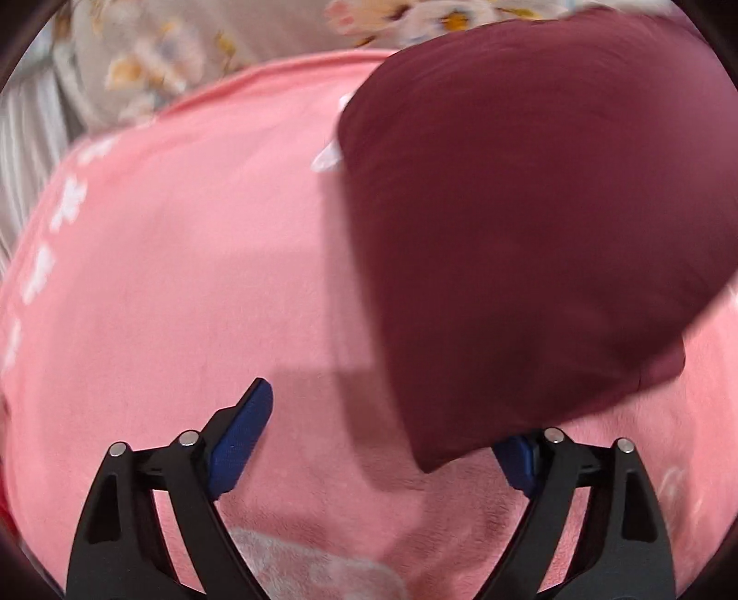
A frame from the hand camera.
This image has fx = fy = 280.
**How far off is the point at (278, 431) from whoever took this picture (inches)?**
About 5.4 in.

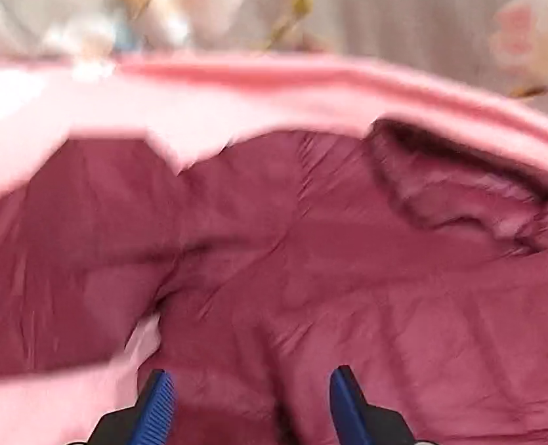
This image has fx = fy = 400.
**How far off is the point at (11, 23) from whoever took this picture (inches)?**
About 13.9 in.

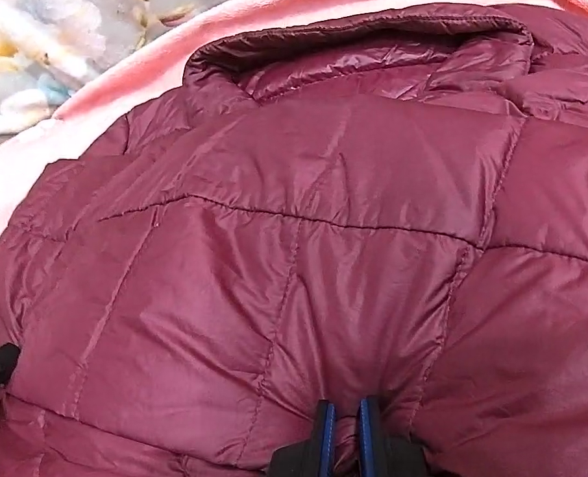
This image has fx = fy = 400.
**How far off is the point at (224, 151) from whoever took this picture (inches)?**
About 6.7 in.

